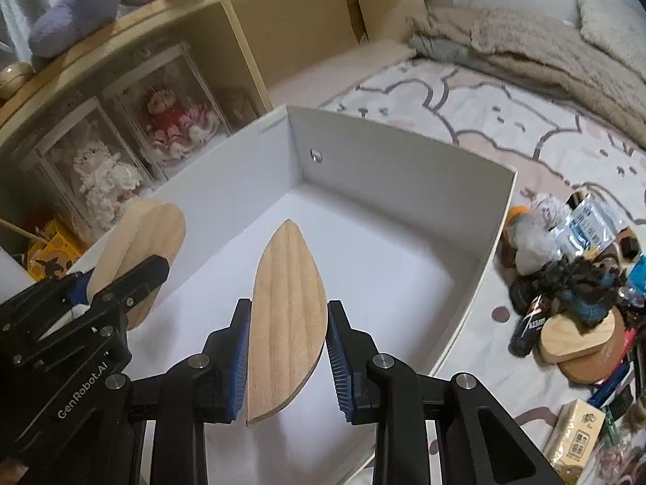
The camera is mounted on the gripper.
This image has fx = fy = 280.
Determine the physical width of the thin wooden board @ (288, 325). Approximately 0.030 m.
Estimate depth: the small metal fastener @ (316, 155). Approximately 0.337 m.
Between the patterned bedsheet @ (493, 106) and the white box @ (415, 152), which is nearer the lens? The white box.
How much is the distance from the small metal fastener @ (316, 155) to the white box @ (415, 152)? Approximately 0.137 m.
